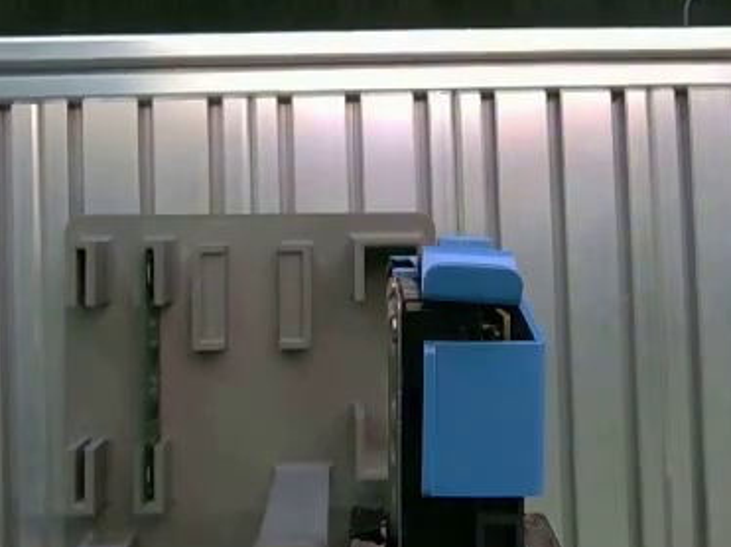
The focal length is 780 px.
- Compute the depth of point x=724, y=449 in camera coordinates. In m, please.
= 0.463
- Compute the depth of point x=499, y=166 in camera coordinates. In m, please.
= 0.452
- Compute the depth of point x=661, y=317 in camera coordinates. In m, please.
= 0.459
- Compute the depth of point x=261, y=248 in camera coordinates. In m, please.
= 0.440
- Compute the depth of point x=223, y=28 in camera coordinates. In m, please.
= 1.233
